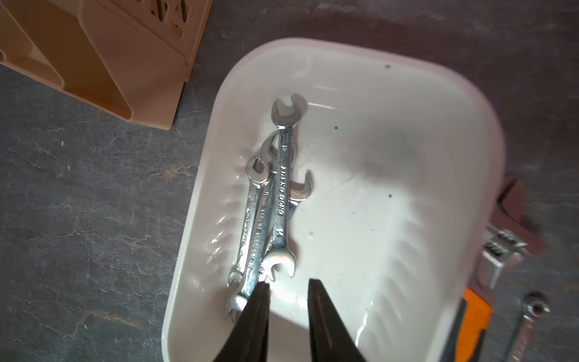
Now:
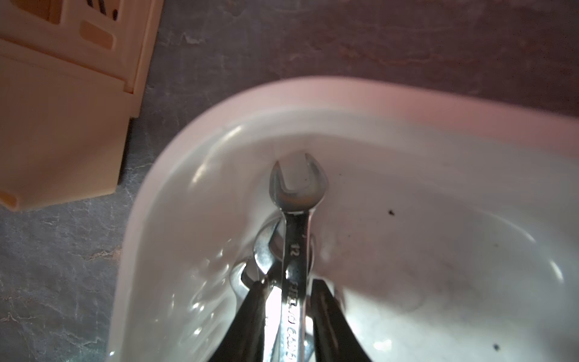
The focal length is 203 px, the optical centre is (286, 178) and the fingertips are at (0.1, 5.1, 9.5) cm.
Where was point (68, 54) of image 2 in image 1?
[163, 37]
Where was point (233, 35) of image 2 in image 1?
[250, 34]
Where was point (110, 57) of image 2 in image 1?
[180, 42]
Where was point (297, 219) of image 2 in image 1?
[286, 131]
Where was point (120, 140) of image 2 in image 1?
[177, 95]
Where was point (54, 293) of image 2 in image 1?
[115, 208]
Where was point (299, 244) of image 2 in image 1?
[287, 145]
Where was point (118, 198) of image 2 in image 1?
[169, 135]
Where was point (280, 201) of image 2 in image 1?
[278, 121]
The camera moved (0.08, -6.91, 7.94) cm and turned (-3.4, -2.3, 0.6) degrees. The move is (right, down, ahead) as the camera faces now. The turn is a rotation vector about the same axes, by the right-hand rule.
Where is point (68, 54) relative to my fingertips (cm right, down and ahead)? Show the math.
Match in image 1: (163, 37)
Lens distortion: small
Corrected for the turn = (163, 37) rotated by (3.4, 2.3, -0.6) degrees = (167, 23)
Shift in x = 167 - 68 = 99 px
Pixels from centre = 167 - 286 = -119 px
Depth = (focal length * move right - pixels from centre * move ahead) / shift = (203 * 0.08 - (-119) * 7.94) / 99 = (16.24 - (-944.86)) / 99 = 961.1 / 99 = 9.7 cm
Right of the camera ~ -10.5 cm
Down from the camera ~ -5.6 cm
From the fingertips = (right, down, depth) - fingertips = (-10.5, -5.6, 9.7) - (0.1, 5.1, 9.5) = (-10.6, -10.7, 0.2) cm
Between the fingers? no
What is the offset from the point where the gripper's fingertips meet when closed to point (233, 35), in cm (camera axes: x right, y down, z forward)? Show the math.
Match in image 1: (250, 34)
Lens distortion: small
Corrected for the turn = (250, 34) rotated by (3.4, 2.3, -0.6) degrees = (255, 16)
Shift in x = 255 - 233 = 22 px
Pixels from centre = 255 - 286 = -31 px
Depth = (focal length * move right - pixels from centre * move ahead) / shift = (203 * 0.08 - (-31) * 7.94) / 22 = (16.24 - (-246.14)) / 22 = 262.38 / 22 = 11.9 cm
Right of the camera ~ -3.1 cm
Down from the camera ~ -7.8 cm
From the fingertips = (right, down, depth) - fingertips = (-3.1, -7.8, 11.9) - (0.1, 5.1, 9.5) = (-3.2, -12.9, 2.4) cm
Between the fingers? no
